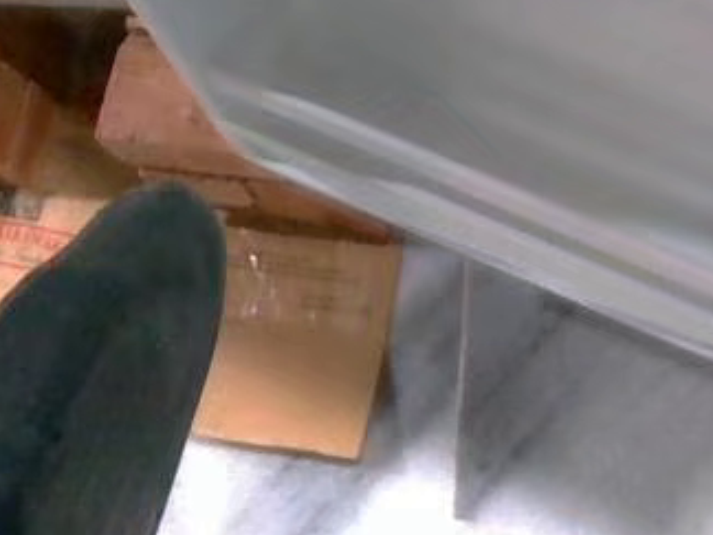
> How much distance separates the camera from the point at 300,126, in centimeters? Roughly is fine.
45 centimeters
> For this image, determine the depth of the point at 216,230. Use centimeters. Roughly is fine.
10 centimeters
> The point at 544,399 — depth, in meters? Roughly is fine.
0.73 meters
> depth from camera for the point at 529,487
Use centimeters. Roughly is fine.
72 centimeters
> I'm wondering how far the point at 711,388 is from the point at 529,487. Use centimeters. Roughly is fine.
17 centimeters
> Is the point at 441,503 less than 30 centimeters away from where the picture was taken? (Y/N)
N
